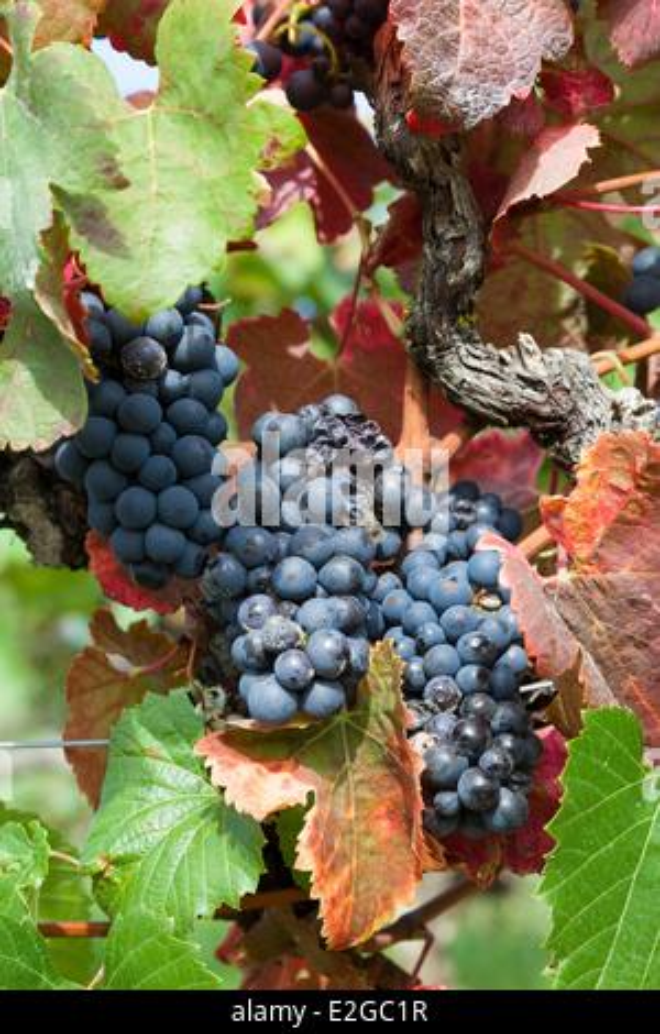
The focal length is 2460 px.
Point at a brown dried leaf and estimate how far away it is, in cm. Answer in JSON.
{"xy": [115, 687], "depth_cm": 112.7}
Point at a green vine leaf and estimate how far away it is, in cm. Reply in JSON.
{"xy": [168, 821], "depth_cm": 99.9}
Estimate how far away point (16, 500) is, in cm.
108.4
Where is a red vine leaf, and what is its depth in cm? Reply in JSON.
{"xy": [342, 799], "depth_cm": 95.6}
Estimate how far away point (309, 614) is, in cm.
93.2
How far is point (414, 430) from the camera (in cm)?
103.5
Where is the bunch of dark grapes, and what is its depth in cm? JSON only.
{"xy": [463, 667], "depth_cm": 95.6}
